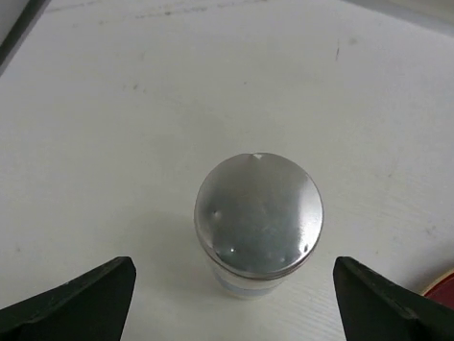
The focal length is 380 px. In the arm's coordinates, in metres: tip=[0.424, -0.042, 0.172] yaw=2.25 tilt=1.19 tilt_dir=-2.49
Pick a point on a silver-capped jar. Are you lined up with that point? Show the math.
Silver-capped jar: at (258, 211)
Going straight down, the gripper lands at: (231, 272)
Error right in the image ≈ 0.011 m
Error up in the image ≈ 0.027 m
Image right, in the arm's axes = (cos(yaw), sin(yaw)) = (cos(2.25), sin(2.25)) = (-0.628, 0.778)
Image up, in the arm's axes = (-sin(yaw), cos(yaw)) = (-0.778, -0.628)
Move = error right * image right + error up * image up = 0.011 * (-0.628, 0.778) + 0.027 * (-0.778, -0.628) = (-0.028, -0.008) m
Goal = tip + move = (0.424, -0.042) + (-0.028, -0.008) = (0.396, -0.050) m
Length of the move = sqrt((-0.028)^2 + (-0.008)^2) = 0.029 m
Lined up (within 0.02 m)? 0.029 >= 0.02, so no
